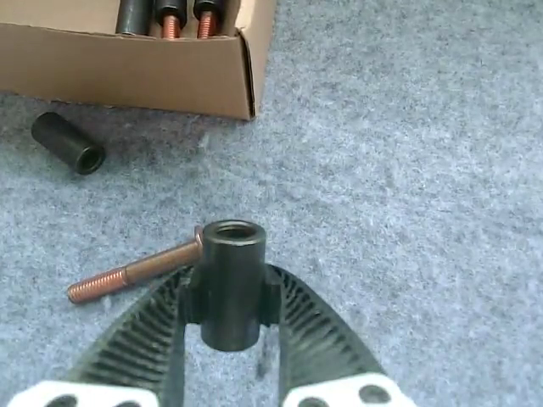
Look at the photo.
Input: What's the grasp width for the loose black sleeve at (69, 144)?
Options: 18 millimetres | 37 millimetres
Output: 18 millimetres
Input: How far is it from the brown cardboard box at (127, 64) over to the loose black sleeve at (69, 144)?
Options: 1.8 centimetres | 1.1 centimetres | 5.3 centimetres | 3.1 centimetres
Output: 5.3 centimetres
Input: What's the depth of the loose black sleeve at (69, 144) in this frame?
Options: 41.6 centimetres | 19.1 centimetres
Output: 19.1 centimetres
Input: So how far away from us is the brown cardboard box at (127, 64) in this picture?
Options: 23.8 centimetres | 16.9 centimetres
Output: 16.9 centimetres
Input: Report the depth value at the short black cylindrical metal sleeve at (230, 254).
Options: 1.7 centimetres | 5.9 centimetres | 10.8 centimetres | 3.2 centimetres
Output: 10.8 centimetres
